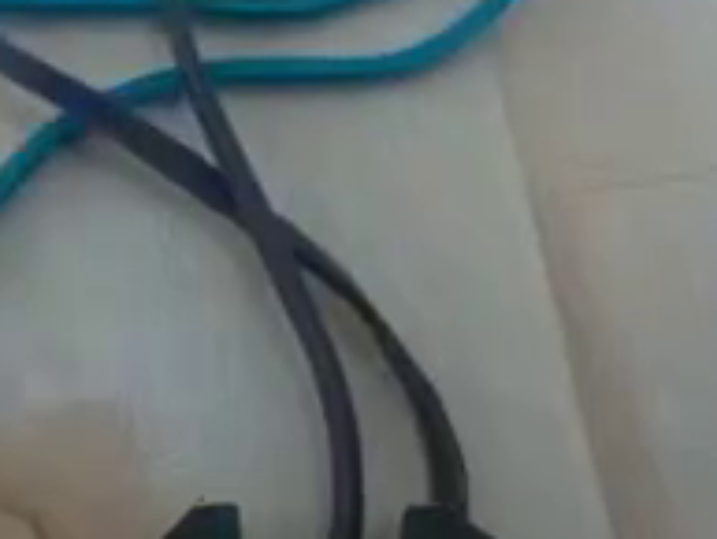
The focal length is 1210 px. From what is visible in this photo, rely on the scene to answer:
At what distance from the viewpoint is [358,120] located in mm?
120

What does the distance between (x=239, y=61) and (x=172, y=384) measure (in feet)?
0.10

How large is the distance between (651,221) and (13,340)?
0.07 meters

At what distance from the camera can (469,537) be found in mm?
99

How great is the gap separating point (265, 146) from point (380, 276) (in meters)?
0.02

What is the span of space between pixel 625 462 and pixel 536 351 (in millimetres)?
14

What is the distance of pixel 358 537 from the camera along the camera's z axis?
10.9 centimetres

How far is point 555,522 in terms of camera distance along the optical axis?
11.6 cm

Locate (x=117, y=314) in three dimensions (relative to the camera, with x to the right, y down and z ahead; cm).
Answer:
(-2.2, 0.4, 10.8)

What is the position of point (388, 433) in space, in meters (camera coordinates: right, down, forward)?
(0.002, 0.015, 0.113)

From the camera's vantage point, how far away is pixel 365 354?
4.50 inches

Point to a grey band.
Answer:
(131,79)

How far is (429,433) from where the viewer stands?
113mm

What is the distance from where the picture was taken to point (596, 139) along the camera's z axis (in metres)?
0.13

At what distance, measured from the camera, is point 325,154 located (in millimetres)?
118
